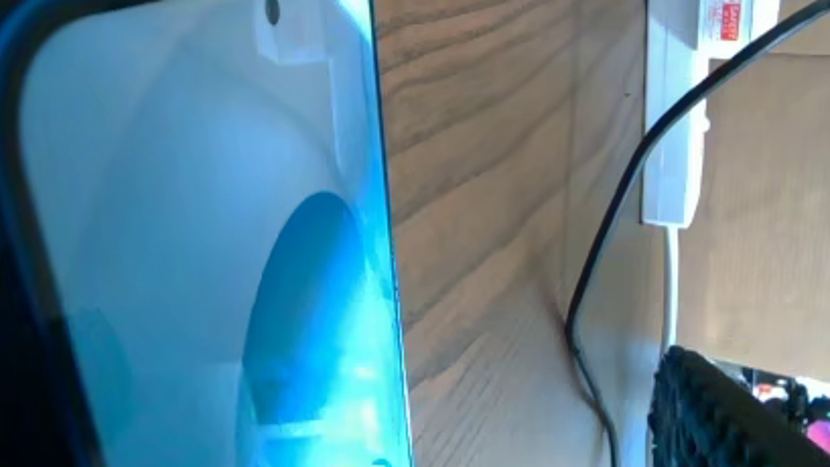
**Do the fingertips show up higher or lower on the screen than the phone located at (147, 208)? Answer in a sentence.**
The fingertips are lower in the image.

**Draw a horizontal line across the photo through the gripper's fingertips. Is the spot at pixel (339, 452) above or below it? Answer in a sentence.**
The spot at pixel (339, 452) appears below the gripper's fingertips in the photo.

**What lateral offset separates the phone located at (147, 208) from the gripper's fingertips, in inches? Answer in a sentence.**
Compared with the fingertips, the phone located at (147, 208) sits off to the side by 1.1 in left.

